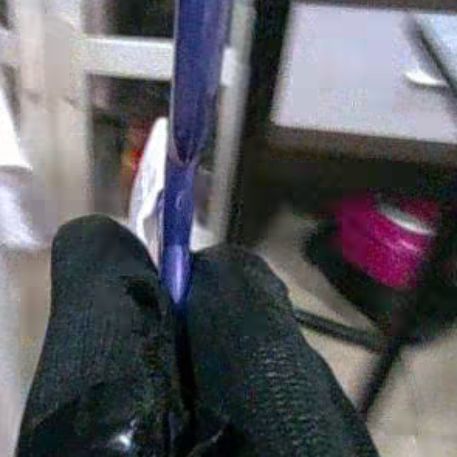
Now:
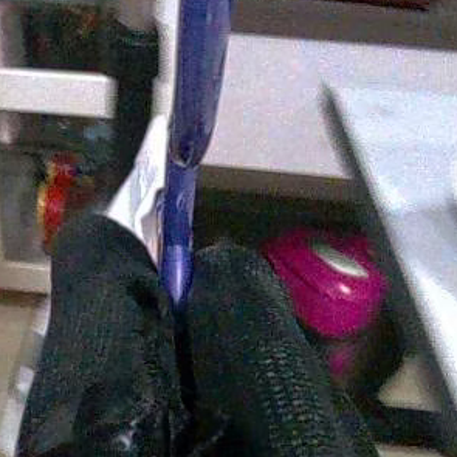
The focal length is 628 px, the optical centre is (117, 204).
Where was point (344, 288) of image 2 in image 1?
[407, 244]
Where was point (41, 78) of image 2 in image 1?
[134, 46]
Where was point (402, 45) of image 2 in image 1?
out of view
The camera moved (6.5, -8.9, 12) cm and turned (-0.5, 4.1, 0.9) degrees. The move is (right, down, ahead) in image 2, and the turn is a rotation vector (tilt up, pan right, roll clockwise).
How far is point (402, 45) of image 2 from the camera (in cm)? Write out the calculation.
In image 1: out of view, so can't triangulate
Estimated depth ≈ 87.3 cm
